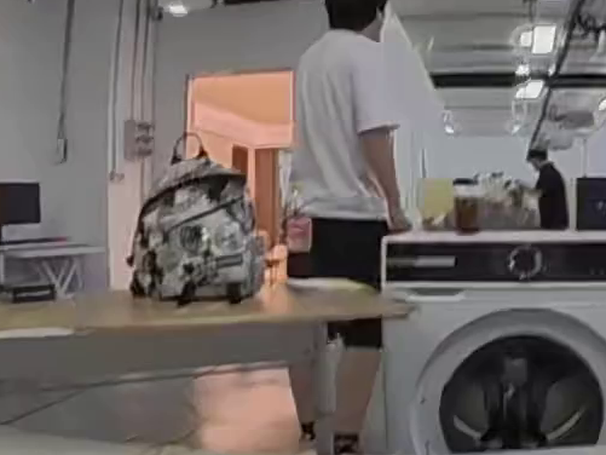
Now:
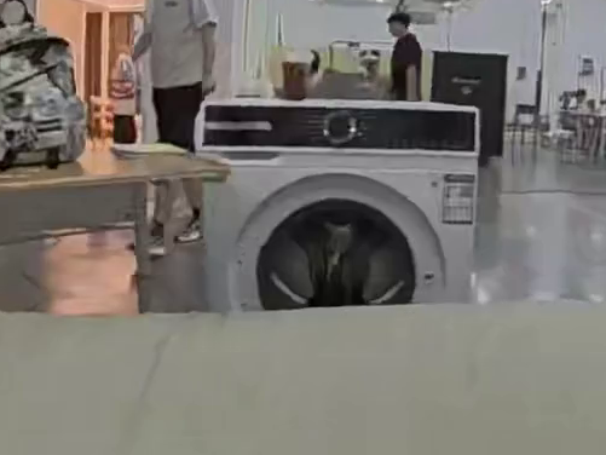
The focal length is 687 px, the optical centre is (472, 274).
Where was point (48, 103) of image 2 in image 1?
[228, 238]
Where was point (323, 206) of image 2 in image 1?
[507, 341]
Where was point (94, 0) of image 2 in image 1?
[241, 136]
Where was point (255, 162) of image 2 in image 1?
[440, 298]
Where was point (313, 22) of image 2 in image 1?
[456, 154]
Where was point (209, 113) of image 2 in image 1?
[391, 249]
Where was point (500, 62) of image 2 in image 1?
out of view
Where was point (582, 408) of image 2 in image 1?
out of view
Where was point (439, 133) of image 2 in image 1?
out of view
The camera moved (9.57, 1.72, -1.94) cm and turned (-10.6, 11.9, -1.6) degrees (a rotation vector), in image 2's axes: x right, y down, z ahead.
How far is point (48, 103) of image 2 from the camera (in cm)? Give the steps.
In image 1: (228, 238)
Lens distortion: too large to triangulate
Depth by eye ~ 112.0 cm
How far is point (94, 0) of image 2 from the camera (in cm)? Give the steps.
In image 1: (241, 136)
Lens distortion: too large to triangulate
Depth by eye ~ 582.5 cm
